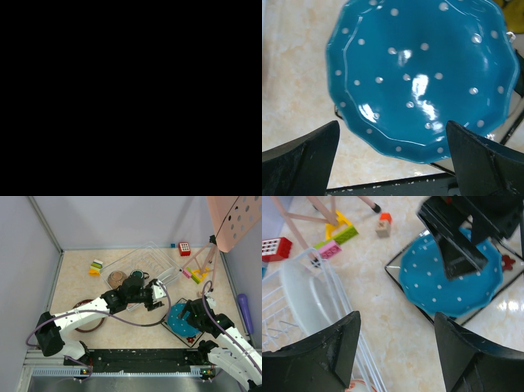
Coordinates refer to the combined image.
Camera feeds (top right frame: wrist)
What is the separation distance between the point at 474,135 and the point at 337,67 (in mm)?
168

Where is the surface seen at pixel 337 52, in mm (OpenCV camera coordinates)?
(-64, -53, 205)

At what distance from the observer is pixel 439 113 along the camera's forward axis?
19.7 cm

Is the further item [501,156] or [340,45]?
[340,45]

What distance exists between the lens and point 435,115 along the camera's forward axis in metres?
0.199

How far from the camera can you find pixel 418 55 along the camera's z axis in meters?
0.185

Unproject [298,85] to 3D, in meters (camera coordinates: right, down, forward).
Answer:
(-0.158, -0.021, 0.298)

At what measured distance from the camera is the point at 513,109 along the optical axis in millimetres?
174

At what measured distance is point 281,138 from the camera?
0.362 m

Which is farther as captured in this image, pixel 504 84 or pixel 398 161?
pixel 398 161

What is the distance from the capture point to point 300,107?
313 mm

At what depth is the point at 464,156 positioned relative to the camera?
108mm

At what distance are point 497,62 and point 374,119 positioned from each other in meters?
0.149

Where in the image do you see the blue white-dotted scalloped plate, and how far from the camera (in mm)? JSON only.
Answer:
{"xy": [420, 77], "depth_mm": 192}

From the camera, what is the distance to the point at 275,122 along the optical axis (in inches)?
13.89

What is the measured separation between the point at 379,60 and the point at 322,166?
4.95 inches

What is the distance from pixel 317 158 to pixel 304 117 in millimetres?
241

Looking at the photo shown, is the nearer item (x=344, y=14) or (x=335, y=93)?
(x=344, y=14)
